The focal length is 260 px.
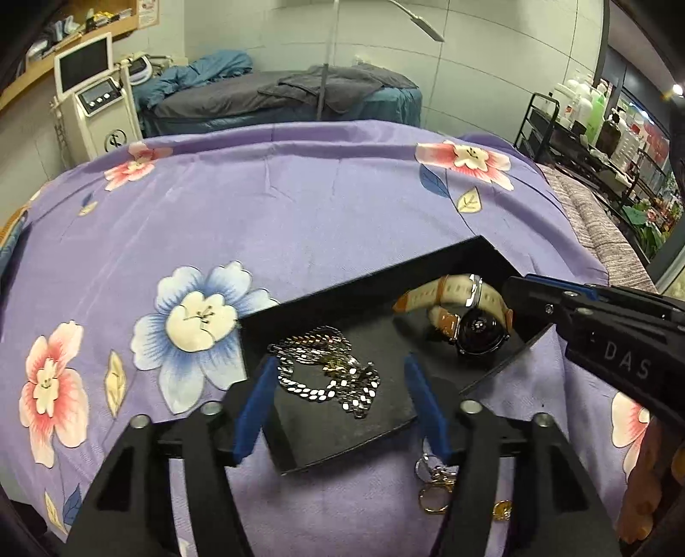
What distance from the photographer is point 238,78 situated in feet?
3.572

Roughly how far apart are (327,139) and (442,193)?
202 millimetres

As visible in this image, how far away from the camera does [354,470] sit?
127 millimetres

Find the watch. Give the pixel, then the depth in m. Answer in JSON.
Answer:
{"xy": [467, 321], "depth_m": 0.140}

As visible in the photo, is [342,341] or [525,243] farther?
[525,243]

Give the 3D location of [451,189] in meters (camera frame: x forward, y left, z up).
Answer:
(0.290, -0.136, 0.125)

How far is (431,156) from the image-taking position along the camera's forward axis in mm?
325

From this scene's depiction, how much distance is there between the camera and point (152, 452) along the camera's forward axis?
0.050 metres

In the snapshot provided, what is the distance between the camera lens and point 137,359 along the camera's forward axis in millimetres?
162

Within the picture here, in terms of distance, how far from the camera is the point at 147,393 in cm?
14.7

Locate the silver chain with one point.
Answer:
(330,377)

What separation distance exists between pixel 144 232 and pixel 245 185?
0.486 ft

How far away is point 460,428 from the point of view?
0.219 feet

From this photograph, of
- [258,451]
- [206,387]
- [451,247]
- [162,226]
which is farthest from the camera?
[162,226]

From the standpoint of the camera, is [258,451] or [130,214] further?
[130,214]

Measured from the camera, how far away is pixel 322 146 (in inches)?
13.32

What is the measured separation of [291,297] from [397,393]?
10.9 centimetres

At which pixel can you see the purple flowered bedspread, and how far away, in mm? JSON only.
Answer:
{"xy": [300, 206], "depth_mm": 278}

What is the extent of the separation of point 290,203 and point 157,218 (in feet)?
0.592

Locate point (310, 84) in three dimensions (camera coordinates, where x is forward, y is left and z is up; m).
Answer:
(0.625, 0.098, 0.633)

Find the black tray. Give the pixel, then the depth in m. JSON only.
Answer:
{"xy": [355, 433], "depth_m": 0.143}
